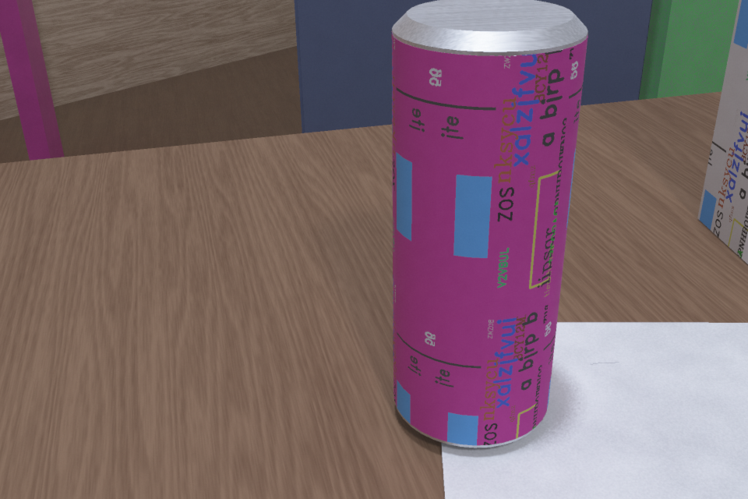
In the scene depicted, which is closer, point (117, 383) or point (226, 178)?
point (117, 383)

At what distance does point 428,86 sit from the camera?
0.682 ft

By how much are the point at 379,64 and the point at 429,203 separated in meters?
1.39

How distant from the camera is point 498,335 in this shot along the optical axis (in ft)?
0.78

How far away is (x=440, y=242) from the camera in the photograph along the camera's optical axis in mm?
226

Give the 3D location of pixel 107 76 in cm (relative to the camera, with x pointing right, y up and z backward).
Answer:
(-96.1, 62.3, -290.6)

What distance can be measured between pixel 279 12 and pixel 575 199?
123.89 inches

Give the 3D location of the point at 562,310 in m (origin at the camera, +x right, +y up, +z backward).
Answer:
(0.079, -0.026, -0.338)

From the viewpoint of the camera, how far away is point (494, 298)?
0.755 ft

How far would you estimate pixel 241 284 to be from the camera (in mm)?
361

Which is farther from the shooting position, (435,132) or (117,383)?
(117,383)

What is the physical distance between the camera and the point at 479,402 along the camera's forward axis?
0.812ft

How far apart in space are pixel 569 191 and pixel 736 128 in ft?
0.60

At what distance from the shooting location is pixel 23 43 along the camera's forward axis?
1936mm

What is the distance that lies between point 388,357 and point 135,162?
0.26 metres

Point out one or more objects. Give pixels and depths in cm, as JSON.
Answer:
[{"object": "can", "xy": [481, 211], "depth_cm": 21.8}]

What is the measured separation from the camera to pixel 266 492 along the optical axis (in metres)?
0.25

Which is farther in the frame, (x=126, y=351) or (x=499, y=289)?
(x=126, y=351)
